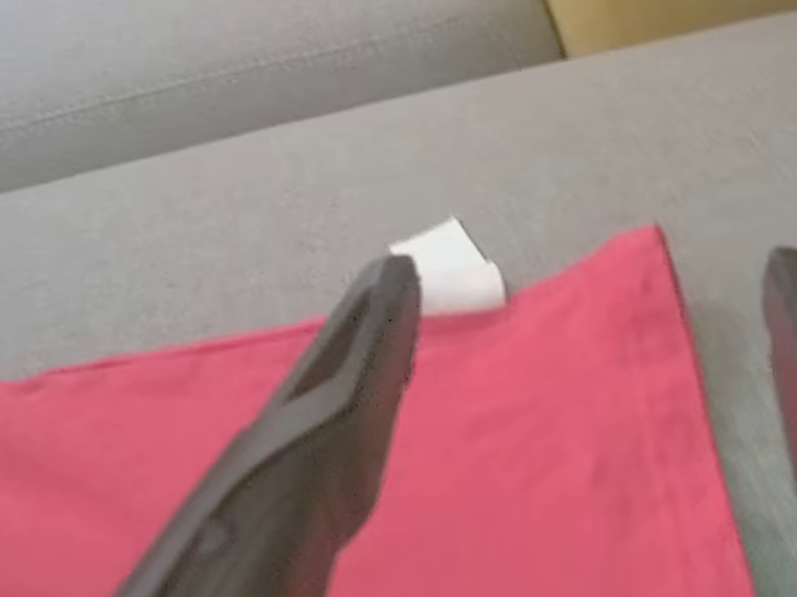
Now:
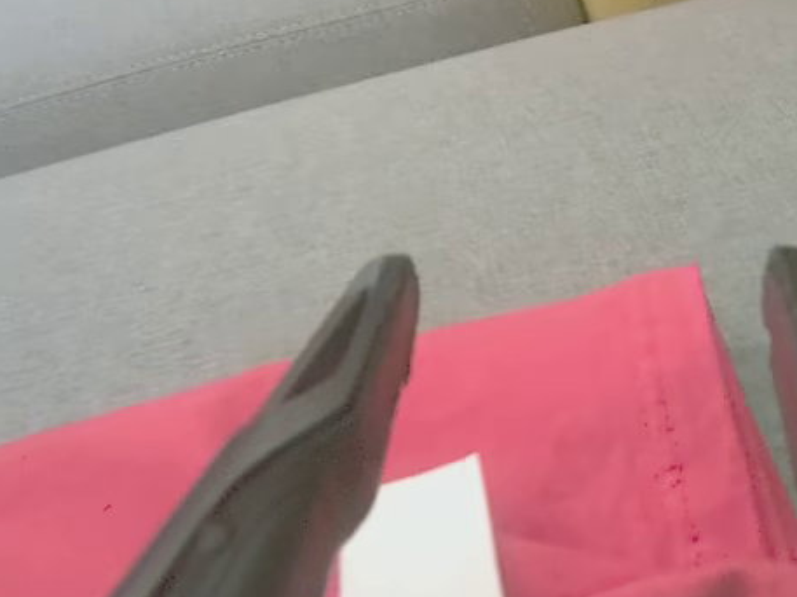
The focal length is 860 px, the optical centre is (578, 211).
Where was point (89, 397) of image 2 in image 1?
[123, 370]
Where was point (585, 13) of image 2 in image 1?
[562, 49]
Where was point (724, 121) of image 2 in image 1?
[667, 151]
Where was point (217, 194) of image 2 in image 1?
[228, 205]
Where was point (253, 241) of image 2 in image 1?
[261, 245]
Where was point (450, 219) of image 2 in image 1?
[431, 229]
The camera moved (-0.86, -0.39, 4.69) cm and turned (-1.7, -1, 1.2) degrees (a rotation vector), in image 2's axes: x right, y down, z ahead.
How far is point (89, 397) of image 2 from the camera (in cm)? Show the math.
In image 1: (123, 370)
Lens distortion: small
With the camera's turn undone = (123, 370) rotated by (1.7, 1, -1.2) degrees = (147, 352)
Disparity in x = 147 - 89 = 58 px
Pixels from centre = 147 - 578 = -431 px
Depth = (focal length * move right - pixels from centre * move ahead) / disparity = (860 * (-0.86) - (-431) * 4.69) / 58 = (-739.6 - (-2021.39)) / 58 = 1281.79 / 58 = 22.1 cm
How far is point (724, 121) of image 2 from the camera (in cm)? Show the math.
In image 1: (667, 151)
Lens distortion: small
With the camera's turn undone = (667, 151) rotated by (1.7, 1, -1.2) degrees = (681, 123)
Disparity in x = 681 - 724 = -43 px
Pixels from centre = 681 - 578 = 103 px
Depth = (focal length * move right - pixels from centre * move ahead) / disparity = (860 * (-0.86) - 103 * 4.69) / (-43) = (-739.6 - 483.07) / (-43) = -1222.67 / (-43) = 28.4 cm
